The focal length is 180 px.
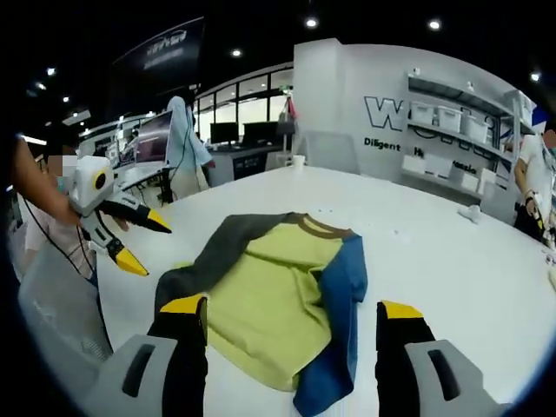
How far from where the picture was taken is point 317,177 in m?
0.893

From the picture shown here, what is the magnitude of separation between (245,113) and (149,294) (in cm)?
449.8

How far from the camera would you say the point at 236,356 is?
0.166 metres

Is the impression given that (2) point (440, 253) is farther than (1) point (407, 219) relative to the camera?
No

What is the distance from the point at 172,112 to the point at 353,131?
2.411 metres

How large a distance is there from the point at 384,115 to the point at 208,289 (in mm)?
2720

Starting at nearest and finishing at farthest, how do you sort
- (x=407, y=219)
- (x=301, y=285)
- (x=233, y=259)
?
(x=301, y=285)
(x=233, y=259)
(x=407, y=219)

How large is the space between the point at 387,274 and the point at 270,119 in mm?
3909

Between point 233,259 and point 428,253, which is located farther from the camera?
point 428,253

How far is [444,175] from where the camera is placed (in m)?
1.550

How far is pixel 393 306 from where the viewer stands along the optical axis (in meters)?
0.086

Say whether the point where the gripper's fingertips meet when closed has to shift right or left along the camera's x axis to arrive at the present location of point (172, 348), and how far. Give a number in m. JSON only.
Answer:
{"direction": "left", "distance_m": 0.057}

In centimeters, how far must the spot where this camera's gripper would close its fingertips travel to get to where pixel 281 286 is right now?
16.1

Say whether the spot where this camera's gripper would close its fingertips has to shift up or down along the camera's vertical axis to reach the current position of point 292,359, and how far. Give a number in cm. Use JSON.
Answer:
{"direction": "down", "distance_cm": 9.5}

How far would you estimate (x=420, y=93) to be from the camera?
1528mm

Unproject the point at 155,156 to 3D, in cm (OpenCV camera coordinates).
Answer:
(-56.3, -25.8, 60.3)

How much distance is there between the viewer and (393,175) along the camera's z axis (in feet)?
7.300

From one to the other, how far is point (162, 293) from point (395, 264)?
1.389 feet

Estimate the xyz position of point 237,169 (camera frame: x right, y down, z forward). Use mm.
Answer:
(-638, -599, 2206)

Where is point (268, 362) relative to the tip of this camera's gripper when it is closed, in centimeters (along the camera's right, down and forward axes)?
(-3.2, 10.2, 2.5)

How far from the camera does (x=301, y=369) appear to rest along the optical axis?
142 millimetres

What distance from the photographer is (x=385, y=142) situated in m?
2.141

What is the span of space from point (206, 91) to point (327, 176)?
536.0 centimetres

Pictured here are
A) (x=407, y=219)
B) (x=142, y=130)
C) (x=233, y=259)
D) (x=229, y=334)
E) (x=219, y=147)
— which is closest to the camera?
(x=229, y=334)

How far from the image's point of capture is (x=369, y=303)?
0.241 m

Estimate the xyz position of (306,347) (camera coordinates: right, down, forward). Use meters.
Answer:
(0.020, 0.146, 0.168)

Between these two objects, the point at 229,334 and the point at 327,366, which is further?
the point at 229,334
